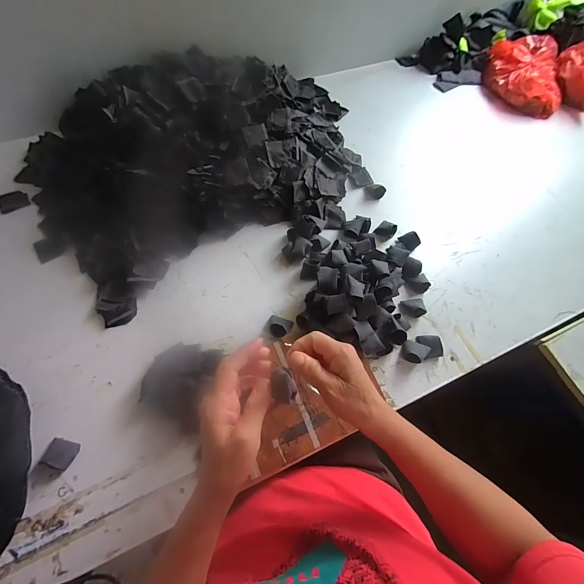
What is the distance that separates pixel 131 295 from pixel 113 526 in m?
0.348

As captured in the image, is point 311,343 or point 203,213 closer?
point 311,343

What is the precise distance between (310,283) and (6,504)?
54.6 centimetres

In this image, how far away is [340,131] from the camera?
0.724 meters

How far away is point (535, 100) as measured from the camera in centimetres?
76.1

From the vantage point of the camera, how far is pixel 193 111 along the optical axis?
59.4cm

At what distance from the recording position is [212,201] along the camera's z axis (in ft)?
1.757

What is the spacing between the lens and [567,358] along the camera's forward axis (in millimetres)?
516

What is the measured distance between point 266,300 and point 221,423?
12.18 inches

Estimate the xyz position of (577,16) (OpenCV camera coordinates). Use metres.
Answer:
(0.795, -0.768, 0.784)

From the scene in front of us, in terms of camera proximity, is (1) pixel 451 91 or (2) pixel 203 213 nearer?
(2) pixel 203 213

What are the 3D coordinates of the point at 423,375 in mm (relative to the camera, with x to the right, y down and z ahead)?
(231, 147, 495)

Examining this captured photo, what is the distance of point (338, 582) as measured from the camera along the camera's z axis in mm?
216

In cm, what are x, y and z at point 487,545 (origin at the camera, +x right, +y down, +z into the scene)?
(17.5, 22.7, 25.2)

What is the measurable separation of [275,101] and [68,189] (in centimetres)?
45.3

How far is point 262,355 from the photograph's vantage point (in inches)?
11.72

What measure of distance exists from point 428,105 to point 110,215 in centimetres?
85.9

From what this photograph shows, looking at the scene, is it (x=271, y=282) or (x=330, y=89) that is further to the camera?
(x=330, y=89)

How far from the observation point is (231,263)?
0.564m

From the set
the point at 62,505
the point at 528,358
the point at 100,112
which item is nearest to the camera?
the point at 62,505

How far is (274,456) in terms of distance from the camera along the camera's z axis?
0.427m

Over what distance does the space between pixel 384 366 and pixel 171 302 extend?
1.328 ft

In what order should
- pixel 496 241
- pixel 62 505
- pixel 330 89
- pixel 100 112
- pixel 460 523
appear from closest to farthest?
pixel 460 523, pixel 62 505, pixel 100 112, pixel 496 241, pixel 330 89
